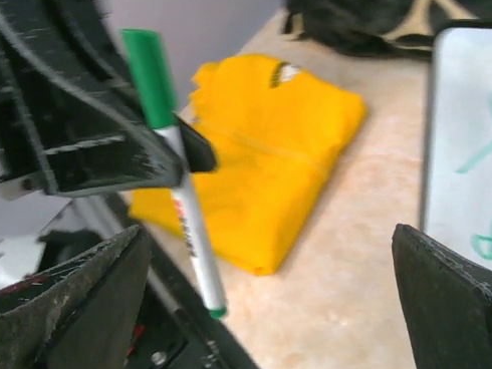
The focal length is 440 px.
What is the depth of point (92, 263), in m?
0.10
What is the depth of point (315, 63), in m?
0.67
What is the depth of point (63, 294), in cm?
8.7
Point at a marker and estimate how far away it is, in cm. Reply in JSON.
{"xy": [149, 65], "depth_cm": 17.1}
